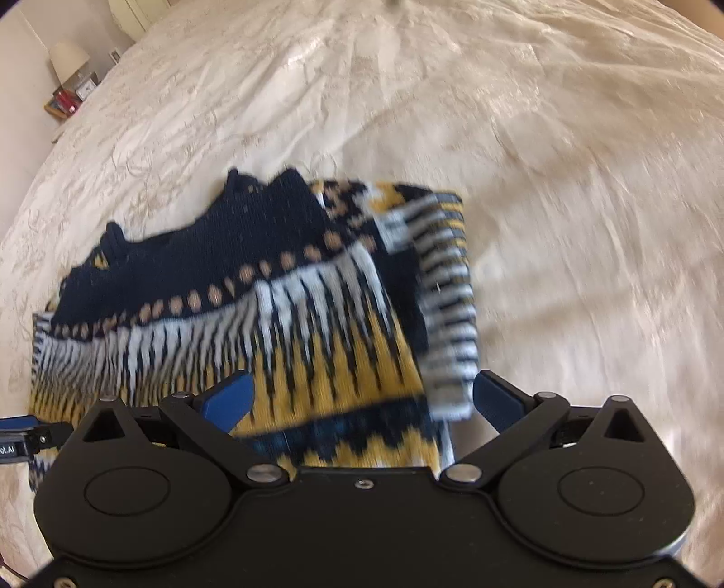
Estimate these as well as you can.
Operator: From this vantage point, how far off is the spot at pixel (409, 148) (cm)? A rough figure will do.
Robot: 22 cm
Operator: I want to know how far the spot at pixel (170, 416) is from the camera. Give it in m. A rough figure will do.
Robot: 0.07 m
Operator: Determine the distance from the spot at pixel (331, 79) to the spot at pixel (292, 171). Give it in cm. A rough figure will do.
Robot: 15 cm
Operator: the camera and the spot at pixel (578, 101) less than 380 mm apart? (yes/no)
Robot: Yes
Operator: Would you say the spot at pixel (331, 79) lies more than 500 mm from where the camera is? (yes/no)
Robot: No
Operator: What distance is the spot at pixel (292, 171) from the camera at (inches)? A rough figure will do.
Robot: 9 in
